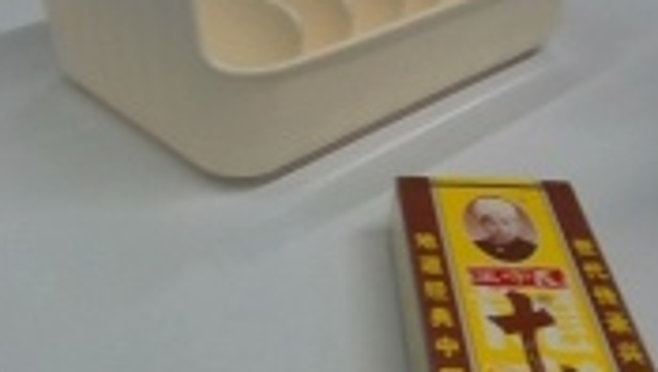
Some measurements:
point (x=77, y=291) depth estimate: 249 mm
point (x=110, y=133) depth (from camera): 323 mm
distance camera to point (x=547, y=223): 256 mm
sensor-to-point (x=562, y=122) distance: 359 mm
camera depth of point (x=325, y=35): 300 mm
